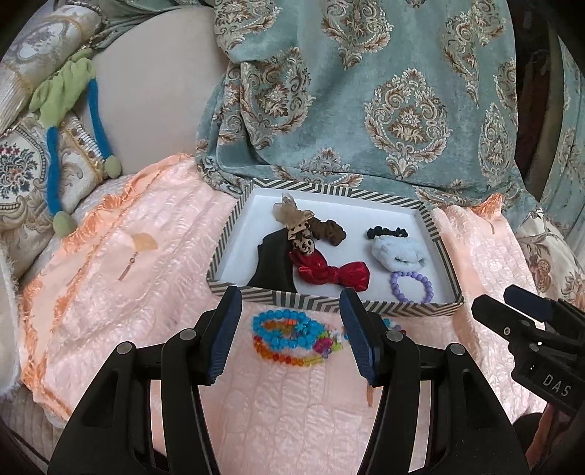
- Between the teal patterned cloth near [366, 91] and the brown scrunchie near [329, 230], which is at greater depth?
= teal patterned cloth
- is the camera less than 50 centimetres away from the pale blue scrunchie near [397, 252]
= yes
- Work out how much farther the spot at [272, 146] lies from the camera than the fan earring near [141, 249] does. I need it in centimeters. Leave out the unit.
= 14.7
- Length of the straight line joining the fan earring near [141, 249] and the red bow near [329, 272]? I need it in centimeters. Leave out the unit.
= 30.0
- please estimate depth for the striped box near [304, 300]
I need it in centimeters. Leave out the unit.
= 23.7
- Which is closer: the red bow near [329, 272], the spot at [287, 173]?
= red bow near [329, 272]
